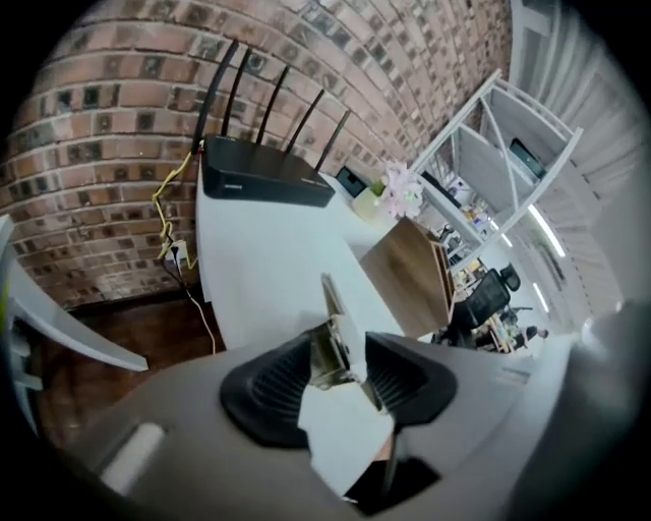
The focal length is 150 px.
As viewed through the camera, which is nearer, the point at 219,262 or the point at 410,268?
the point at 219,262

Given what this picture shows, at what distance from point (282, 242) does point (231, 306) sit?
0.335ft

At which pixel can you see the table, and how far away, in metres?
(254, 259), 0.152 metres

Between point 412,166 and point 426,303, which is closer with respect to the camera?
point 426,303

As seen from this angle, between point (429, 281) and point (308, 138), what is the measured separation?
19.42 inches

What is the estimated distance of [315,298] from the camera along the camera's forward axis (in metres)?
0.167

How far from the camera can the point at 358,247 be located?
30.8 cm

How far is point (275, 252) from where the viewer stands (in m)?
0.174

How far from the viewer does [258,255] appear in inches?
6.24

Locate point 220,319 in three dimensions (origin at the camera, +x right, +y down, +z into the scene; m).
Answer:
(-0.085, 0.047, 0.101)

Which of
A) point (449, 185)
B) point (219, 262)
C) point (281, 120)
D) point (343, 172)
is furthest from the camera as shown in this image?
point (449, 185)

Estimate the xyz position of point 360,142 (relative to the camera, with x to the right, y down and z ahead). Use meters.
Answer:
(0.118, -0.443, 0.494)

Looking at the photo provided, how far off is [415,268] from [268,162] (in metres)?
0.291

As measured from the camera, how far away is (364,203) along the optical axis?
1.363 feet

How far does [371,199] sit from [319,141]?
26.0 centimetres

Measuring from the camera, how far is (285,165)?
0.859 ft

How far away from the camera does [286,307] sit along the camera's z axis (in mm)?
141

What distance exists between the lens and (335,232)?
290 mm
